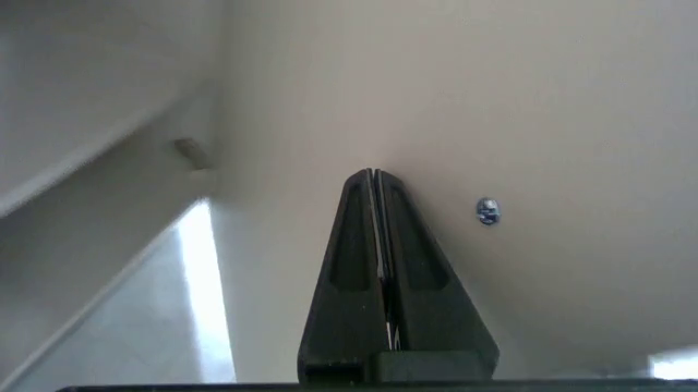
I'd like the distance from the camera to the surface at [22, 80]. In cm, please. 33.5 cm
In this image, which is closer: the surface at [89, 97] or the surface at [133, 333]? The surface at [89, 97]
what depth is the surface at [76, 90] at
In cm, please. 35.1 cm
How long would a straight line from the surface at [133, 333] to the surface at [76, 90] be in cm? 42.8 cm
